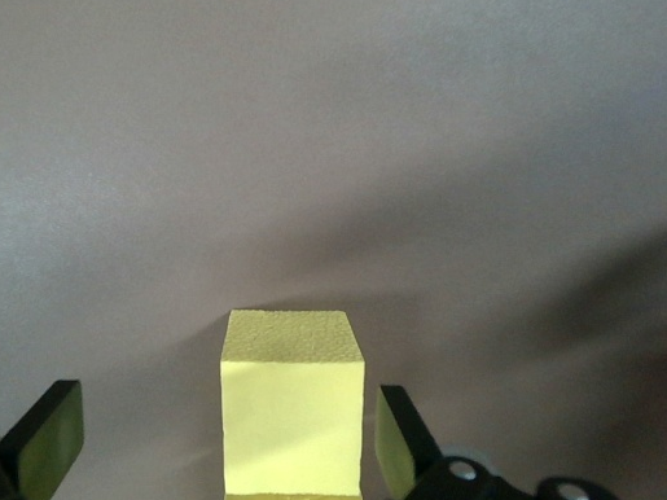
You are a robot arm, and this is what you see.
> Is the yellow matte foam cube at [290, 364]'s width under 9.2 cm? Return a boolean.
True
> The yellow matte foam cube at [290, 364], length end to end?
That's around 8.2 cm.
> Need depth of the yellow matte foam cube at [290, 364] from the camera.
The camera is 20.7 cm from the yellow matte foam cube at [290, 364].
